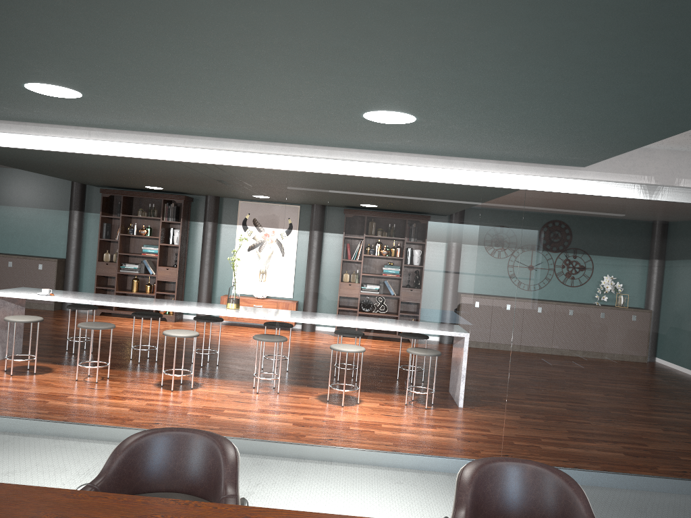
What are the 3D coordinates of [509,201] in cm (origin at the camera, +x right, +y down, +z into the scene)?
(106, -37, 387)

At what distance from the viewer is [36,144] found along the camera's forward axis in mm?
3922

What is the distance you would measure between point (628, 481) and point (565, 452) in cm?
44

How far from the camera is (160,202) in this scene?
9737mm

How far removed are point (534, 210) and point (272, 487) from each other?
235 centimetres

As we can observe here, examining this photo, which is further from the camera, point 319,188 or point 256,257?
point 256,257

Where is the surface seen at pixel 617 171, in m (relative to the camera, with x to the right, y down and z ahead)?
(1.71, -0.55, 3.76)

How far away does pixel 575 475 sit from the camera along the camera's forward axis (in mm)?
3883

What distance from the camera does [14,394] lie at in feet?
15.8

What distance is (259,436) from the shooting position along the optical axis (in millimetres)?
4312

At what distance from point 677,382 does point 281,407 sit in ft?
8.46

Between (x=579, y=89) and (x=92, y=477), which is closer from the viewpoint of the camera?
(x=579, y=89)

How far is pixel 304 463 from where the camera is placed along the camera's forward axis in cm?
385

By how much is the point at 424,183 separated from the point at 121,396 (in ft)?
10.2

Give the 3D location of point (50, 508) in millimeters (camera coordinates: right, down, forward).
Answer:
(-734, 620, 1489)

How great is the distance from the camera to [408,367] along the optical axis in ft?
12.8

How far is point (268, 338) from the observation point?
5.46m

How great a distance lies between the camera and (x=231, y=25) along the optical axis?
5.75ft

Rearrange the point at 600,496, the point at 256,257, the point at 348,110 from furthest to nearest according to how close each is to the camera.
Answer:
the point at 256,257 → the point at 600,496 → the point at 348,110

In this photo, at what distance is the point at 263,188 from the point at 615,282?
4546mm

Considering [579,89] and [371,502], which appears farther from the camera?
[371,502]

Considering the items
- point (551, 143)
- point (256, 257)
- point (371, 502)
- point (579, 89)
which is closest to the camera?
point (579, 89)

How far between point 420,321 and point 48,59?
2577 mm
